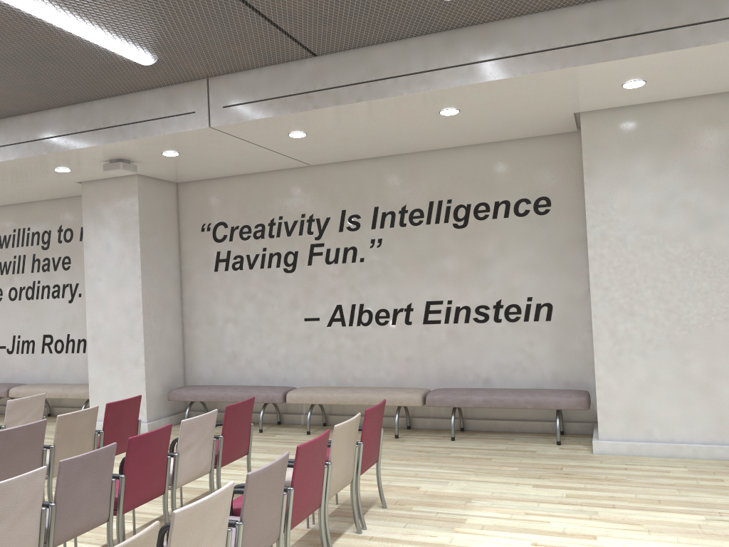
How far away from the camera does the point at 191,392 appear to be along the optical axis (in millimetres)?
8625

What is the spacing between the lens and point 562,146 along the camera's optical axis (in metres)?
7.42

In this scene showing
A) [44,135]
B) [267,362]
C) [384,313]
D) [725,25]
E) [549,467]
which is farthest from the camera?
[267,362]

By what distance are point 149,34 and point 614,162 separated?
180 inches

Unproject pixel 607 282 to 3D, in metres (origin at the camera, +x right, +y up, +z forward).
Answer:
(2.48, -0.08, 6.44)

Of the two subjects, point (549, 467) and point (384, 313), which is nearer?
point (549, 467)

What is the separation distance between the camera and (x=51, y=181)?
8765 millimetres

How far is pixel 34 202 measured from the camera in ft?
34.3

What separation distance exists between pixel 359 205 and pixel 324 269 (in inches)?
38.8

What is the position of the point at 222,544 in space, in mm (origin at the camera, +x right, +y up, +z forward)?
(-683, -1300, 3037)

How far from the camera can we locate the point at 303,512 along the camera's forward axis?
3851 mm

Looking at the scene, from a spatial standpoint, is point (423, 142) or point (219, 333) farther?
point (219, 333)

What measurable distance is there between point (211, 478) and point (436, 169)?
15.3 feet

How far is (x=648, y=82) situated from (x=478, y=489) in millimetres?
3896

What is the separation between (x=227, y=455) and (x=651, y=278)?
438cm

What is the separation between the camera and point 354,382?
8361 millimetres

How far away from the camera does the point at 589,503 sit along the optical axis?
503 centimetres

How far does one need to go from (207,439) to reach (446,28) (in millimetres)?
3961

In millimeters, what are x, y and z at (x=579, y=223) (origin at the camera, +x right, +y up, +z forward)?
(2500, 591, 7353)

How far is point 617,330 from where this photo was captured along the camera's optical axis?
6406 mm

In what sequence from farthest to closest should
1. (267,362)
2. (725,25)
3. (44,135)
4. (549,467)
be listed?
(267,362)
(44,135)
(549,467)
(725,25)

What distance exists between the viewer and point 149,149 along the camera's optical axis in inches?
283

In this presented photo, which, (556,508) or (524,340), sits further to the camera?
(524,340)
